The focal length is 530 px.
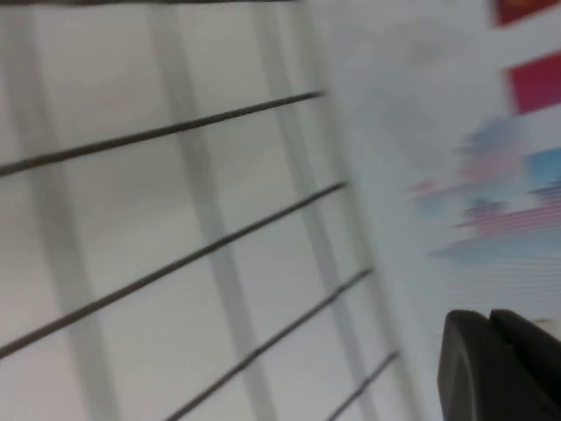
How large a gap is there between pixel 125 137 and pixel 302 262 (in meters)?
0.091

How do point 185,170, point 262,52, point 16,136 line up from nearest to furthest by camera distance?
point 16,136, point 185,170, point 262,52

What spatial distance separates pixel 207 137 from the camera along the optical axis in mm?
201

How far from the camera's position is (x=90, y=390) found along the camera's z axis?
154 mm

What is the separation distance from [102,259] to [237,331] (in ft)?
0.192

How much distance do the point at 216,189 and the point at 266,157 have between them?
0.032 m

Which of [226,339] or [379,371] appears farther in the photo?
[379,371]

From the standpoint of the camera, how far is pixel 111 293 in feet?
0.536

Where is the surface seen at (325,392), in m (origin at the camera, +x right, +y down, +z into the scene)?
(0.020, 0.073, 0.222)

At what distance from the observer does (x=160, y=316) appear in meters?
0.174

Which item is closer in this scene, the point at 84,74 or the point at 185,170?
the point at 84,74

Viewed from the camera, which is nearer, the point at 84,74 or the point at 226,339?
the point at 84,74

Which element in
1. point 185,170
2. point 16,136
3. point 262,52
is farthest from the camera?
point 262,52

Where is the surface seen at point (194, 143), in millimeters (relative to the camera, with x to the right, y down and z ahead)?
(-31, -28, 196)

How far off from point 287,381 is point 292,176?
0.280 feet

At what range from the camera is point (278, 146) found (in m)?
0.228

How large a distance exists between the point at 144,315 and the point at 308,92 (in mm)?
129

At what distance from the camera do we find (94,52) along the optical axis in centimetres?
17.3

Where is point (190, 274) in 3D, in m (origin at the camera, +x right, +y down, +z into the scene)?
(-0.030, 0.020, 0.185)

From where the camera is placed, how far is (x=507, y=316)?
4.25 inches

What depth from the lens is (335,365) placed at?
22.9 cm

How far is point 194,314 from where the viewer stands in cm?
18.3

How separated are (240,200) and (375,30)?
126 mm
